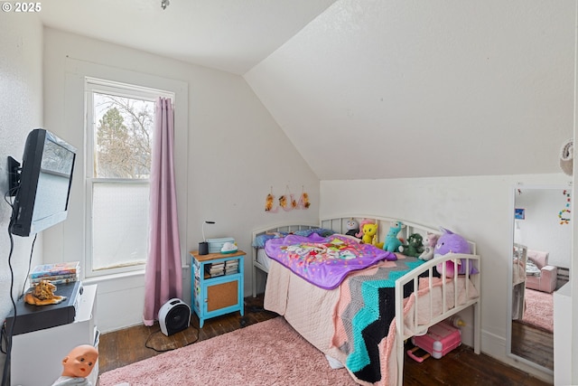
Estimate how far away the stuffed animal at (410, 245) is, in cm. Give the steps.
Opposite edges: (414, 233), (414, 257)
True size ≈ 22.6 cm
Size in pixels = 257 − 233 = 24 px
Focal length ≈ 270 px
Depth = focal length × true size ÷ size in pixels = 270 × 22.6 ÷ 24 = 254.2 cm
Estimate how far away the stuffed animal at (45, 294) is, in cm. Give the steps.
Opposite edges: (24, 297), (66, 297)
True size ≈ 21.5 cm
Size in pixels = 66 − 24 = 42 px
Depth = focal length × true size ÷ size in pixels = 270 × 21.5 ÷ 42 = 138.2 cm
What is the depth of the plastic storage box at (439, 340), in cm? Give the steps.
Opposite edges: (423, 350), (459, 329)
True size ≈ 32.3 cm
Size in pixels = √((459 − 423)² + (350 − 329)²) = 42 px
Depth = focal length × true size ÷ size in pixels = 270 × 32.3 ÷ 42 = 207.6 cm
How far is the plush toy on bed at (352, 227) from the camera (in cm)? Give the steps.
Opposite edges: (353, 217), (353, 237)
True size ≈ 23.3 cm
Size in pixels = 237 − 217 = 20 px
Depth = focal length × true size ÷ size in pixels = 270 × 23.3 ÷ 20 = 314.6 cm
